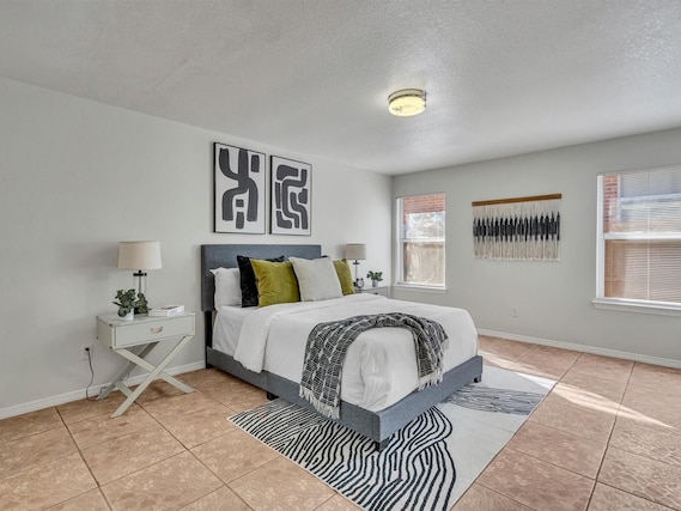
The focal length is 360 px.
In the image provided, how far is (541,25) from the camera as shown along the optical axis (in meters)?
1.96

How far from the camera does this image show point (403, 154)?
4664 mm

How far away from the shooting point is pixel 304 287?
3.61 meters

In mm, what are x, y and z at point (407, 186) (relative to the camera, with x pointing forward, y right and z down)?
(5814, 1064, -1107)

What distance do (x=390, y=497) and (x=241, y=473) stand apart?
2.63 feet

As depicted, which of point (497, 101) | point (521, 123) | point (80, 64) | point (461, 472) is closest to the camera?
point (461, 472)

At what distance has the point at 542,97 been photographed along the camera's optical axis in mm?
2895

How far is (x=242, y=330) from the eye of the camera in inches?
123

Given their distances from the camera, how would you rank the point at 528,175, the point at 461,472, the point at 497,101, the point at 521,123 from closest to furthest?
the point at 461,472
the point at 497,101
the point at 521,123
the point at 528,175

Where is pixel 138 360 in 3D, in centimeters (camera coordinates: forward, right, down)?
(273, -153, 79)

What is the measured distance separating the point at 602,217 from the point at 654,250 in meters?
0.58

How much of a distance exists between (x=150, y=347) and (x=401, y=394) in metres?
2.12

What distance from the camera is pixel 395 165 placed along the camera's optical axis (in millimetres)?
5265

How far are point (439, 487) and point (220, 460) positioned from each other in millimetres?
1211

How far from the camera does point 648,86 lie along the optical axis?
2706 millimetres

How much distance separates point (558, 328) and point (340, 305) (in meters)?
2.86

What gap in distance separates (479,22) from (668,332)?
3.77 m

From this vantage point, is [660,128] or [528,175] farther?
[528,175]

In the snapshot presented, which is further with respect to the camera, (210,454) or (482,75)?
(482,75)

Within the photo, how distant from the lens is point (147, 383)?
2757 mm

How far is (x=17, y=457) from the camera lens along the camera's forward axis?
2101 millimetres

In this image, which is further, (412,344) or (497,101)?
(497,101)

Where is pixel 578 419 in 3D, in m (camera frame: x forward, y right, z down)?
(2.60, 1.69, 1.16)
